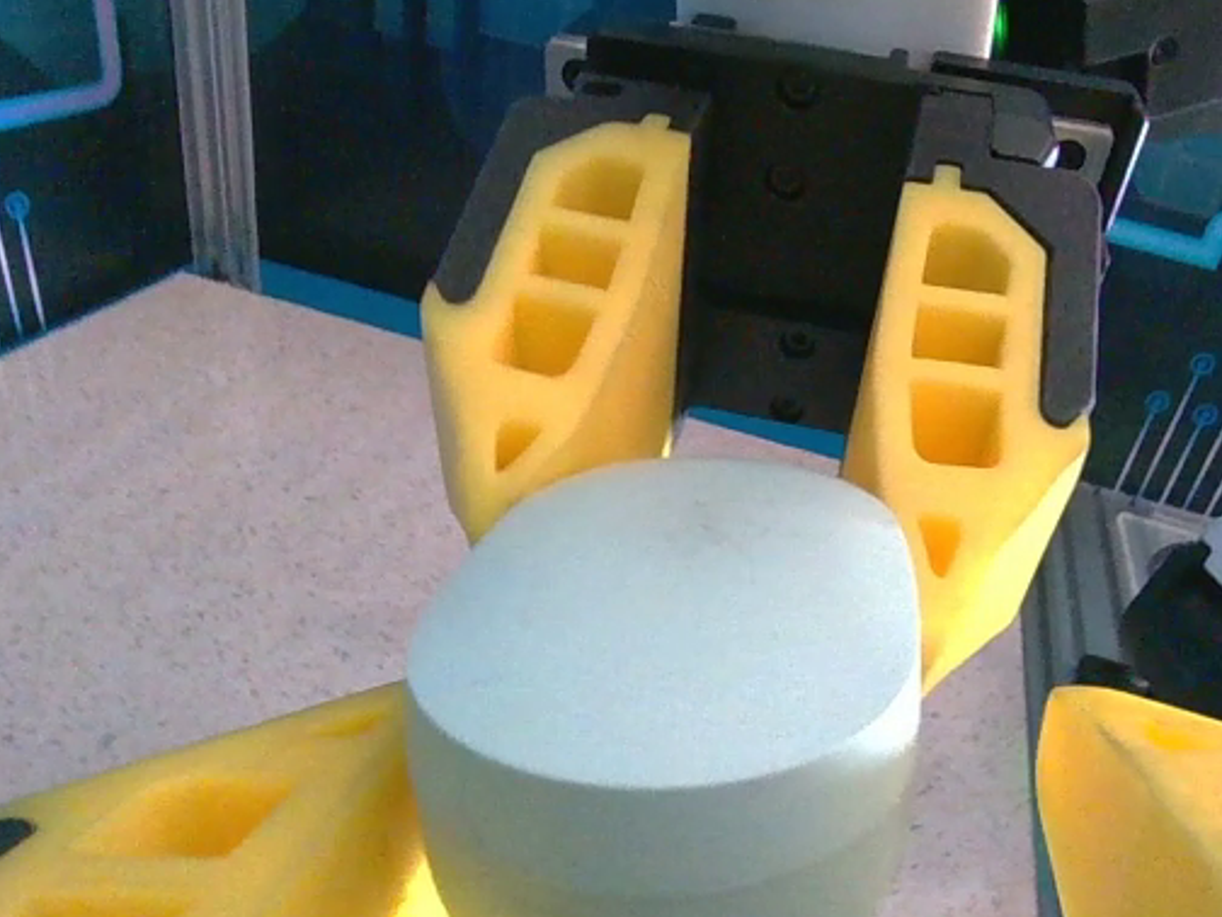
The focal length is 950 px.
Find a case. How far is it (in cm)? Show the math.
Location: (663, 668)
Endpoints: (408, 715), (920, 715)
Size in the image = 920 - 408 = 512 px
Physical size ≈ 3.4 cm
Distance = focal length × physical size / size in the image = 950 × 3.4 / 512 = 6.3 cm
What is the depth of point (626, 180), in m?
0.125
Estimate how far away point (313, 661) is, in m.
0.469
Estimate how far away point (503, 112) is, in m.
0.735
